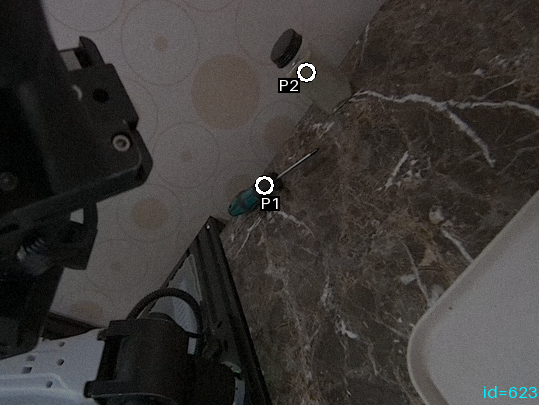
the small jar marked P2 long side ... 11.0 centimetres
